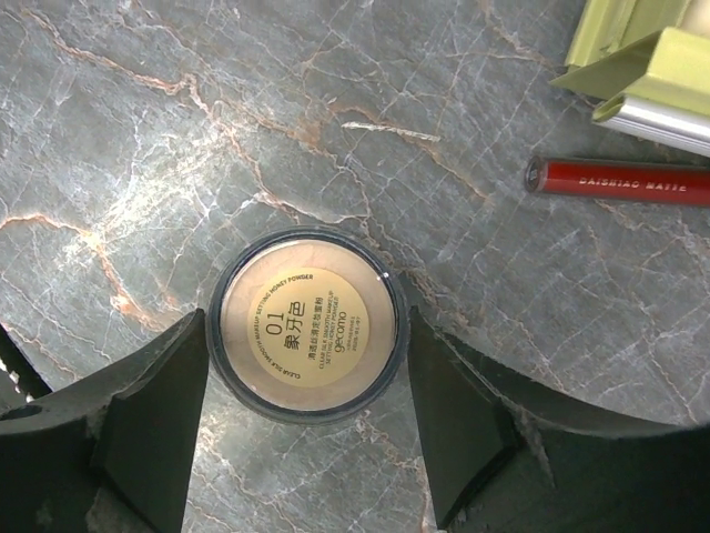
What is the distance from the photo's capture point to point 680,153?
0.178 metres

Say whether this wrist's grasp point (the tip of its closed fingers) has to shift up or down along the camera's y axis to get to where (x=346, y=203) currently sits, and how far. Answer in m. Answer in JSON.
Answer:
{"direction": "up", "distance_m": 0.040}

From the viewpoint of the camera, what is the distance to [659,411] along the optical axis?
0.188 metres

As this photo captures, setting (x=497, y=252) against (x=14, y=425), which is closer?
(x=14, y=425)

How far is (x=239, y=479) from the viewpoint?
0.589 ft

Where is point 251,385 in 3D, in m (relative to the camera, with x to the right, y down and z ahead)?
(-0.031, 0.036, 0.142)

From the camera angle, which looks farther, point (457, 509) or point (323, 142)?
point (323, 142)

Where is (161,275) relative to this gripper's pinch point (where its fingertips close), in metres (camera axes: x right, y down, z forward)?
(-0.057, -0.014, 0.022)

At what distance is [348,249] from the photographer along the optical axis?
148mm

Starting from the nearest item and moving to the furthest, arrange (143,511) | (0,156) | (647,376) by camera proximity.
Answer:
(143,511)
(0,156)
(647,376)

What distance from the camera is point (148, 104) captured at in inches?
6.48

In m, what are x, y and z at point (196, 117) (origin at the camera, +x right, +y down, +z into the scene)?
(-0.056, -0.053, 0.166)

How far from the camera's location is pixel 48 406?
7.2cm

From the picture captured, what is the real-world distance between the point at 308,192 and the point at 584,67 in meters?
0.091

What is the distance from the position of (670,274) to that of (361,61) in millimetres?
135

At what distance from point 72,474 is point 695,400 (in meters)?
0.208

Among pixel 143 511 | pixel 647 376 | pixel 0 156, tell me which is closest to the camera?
pixel 143 511

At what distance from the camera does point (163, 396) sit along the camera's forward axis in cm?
9.7

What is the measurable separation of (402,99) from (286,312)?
0.086 meters

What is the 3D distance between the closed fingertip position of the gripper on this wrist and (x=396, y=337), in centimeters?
2.8

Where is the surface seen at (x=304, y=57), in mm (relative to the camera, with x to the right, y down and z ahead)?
(-18, -73, 167)

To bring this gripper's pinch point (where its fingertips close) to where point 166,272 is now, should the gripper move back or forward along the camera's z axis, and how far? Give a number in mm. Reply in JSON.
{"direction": "forward", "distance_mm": 22}

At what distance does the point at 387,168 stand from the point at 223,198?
0.060 metres

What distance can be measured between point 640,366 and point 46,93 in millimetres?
238

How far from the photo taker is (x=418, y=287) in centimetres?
17.7

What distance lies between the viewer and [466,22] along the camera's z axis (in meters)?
0.169

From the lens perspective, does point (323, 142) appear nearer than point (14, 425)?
No
